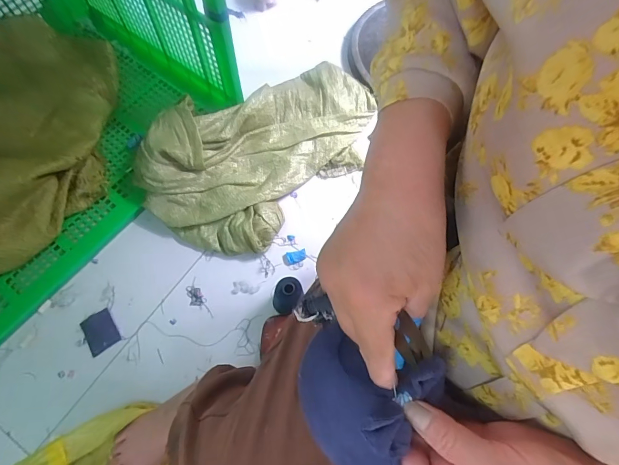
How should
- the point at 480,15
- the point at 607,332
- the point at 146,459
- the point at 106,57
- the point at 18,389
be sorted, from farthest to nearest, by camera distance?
the point at 106,57 → the point at 18,389 → the point at 146,459 → the point at 480,15 → the point at 607,332

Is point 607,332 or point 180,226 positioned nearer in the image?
point 607,332

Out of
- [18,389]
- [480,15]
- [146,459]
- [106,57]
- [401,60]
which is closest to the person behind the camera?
[480,15]

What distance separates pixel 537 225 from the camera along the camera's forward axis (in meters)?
0.184

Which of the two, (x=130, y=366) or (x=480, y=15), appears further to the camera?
(x=130, y=366)

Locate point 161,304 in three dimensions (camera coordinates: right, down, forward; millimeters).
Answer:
(-315, 153, 796)

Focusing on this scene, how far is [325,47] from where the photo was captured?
126.2 centimetres

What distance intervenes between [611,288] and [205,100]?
1000 millimetres

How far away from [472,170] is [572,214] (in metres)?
0.082

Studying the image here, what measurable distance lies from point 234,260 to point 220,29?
18.50 inches

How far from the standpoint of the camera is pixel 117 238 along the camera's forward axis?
0.831m

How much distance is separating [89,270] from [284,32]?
89.2 cm

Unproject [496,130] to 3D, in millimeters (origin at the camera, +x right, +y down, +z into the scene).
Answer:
(102, -56, 205)

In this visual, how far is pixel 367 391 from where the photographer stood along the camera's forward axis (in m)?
0.257

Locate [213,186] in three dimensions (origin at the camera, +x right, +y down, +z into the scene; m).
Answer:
(-0.217, -0.104, 0.848)

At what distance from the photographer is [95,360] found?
0.748 metres

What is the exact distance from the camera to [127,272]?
2.664 ft

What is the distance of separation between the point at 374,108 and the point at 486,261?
0.802 m

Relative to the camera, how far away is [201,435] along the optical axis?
0.344 meters

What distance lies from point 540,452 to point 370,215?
0.552 ft

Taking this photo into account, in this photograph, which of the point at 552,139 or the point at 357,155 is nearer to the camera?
the point at 552,139

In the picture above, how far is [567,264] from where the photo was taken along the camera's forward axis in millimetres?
171

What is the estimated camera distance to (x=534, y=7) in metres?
0.162
